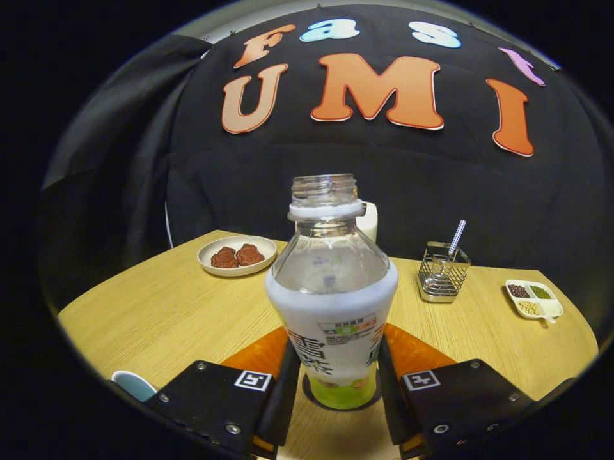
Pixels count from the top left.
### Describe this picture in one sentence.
A wide-angle view from a gripper shows a clear bottle without a cap between its jaws at a wooden table, with a few dishes and a wire basket behind it and large letters on a black backdrop.

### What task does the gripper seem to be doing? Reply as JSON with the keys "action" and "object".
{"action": "holding or grasping", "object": "clear plastic bottle"}

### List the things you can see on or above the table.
There is an open plastic bottle, a plate with reddish-brown food, a wire basket with a striped stick in it, a small divided white dish, part of a teal-rimmed cup or bowl, and colorful letters on a black cloth.

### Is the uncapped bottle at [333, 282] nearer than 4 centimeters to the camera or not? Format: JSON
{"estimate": false}

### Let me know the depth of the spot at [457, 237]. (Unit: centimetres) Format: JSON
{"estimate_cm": 31.2}

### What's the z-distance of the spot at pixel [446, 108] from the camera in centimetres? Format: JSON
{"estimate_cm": 33.1}

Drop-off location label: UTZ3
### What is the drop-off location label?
The drop-off location label is UTZ3.

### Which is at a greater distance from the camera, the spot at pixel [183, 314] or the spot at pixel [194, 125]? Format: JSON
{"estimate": "spot at pixel [194, 125]"}

